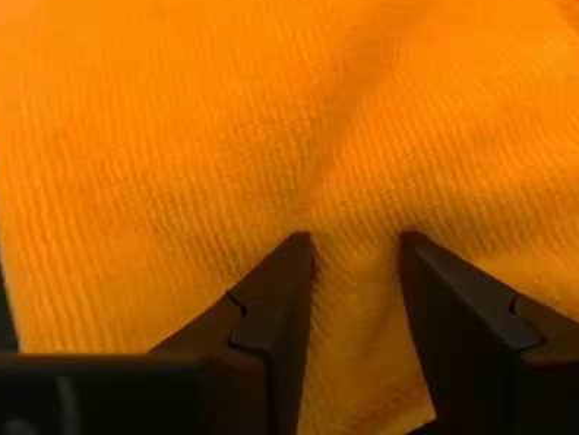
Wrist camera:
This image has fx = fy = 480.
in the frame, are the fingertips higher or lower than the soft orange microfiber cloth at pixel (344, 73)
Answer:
Lower
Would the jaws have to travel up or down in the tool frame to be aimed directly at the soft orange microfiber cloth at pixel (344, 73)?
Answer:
Up
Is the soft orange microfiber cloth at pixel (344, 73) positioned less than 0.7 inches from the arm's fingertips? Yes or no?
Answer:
No
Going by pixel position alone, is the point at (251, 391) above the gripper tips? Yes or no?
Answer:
No
